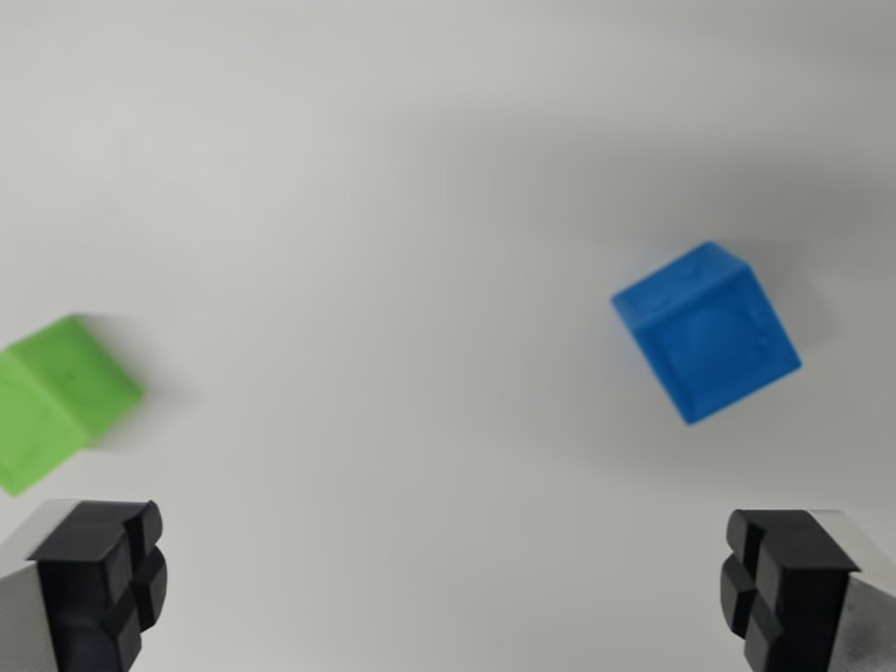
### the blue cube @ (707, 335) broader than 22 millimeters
yes

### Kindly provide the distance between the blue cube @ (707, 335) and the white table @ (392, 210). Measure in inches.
approx. 6.0 inches

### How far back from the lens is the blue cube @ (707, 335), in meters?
approx. 0.302 meters

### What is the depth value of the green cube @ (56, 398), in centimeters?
approx. 31.8 centimeters

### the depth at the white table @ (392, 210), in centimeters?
approx. 33.7 centimeters

